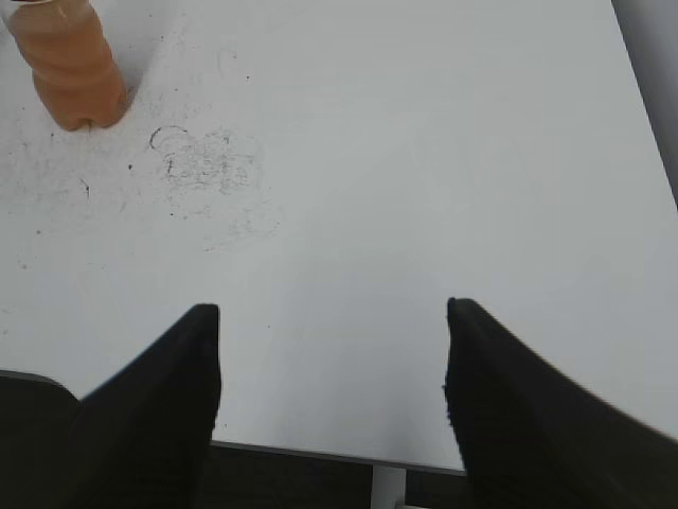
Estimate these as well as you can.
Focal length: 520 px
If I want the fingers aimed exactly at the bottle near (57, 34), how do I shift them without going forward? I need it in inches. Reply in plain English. For the TCP to aim directly at the bottle near (57, 34), the required in-plane correction is 6.8 in left and 2.0 in up.
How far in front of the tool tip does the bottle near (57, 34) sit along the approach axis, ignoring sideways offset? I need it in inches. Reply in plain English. The approach-axis offset between the TCP and the bottle near (57, 34) is 10.4 in.
